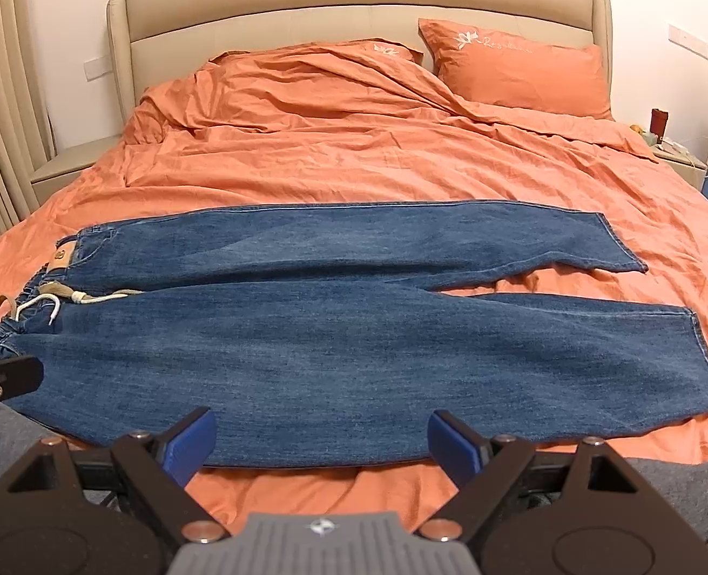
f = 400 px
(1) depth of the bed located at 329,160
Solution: 77.7 centimetres
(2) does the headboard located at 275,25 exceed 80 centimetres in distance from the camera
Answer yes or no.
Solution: yes
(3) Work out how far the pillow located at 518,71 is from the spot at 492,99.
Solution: 14.4 centimetres
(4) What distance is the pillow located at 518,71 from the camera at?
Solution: 105.5 centimetres
